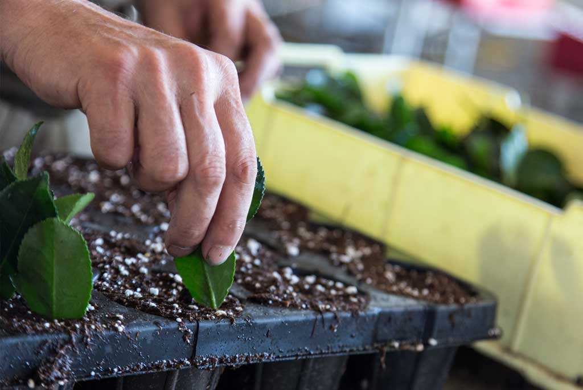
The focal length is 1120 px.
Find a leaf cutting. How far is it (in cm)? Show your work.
Location: (222, 273)
Opposite edges: (194, 298), (264, 172)
Apparent size = √((264 − 194)² + (298 − 172)²) = 144 px
Actual size ≈ 6.3 cm
Distance from the camera = focal length × actual size / apparent size = 1120 × 6.3 / 144 = 49.0 cm
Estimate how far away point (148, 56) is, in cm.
43.0
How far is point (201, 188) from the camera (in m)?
0.432
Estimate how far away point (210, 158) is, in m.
0.431
